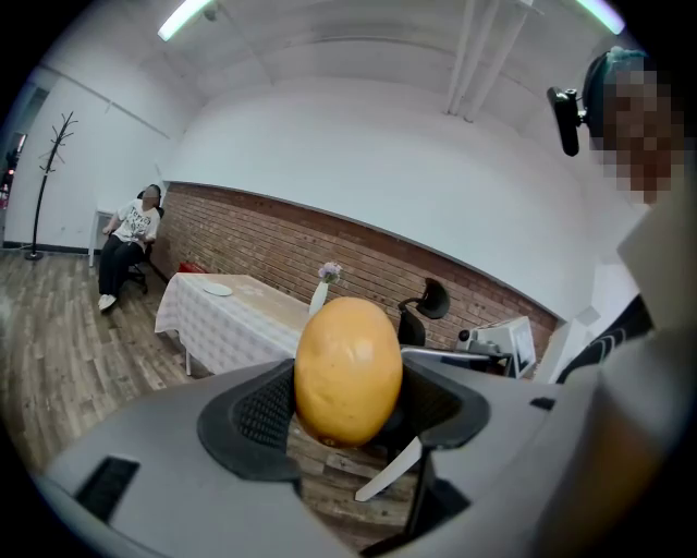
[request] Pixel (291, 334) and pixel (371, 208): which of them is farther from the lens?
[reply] pixel (371, 208)
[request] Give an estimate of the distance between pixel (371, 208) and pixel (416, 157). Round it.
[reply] 23 inches
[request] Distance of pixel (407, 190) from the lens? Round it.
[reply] 42 inches
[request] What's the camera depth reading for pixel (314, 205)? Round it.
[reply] 46 inches
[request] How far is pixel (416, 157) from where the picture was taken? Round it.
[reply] 42 inches
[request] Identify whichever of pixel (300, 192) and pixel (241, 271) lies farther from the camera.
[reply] pixel (241, 271)
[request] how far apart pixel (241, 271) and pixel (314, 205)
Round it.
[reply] 37 inches
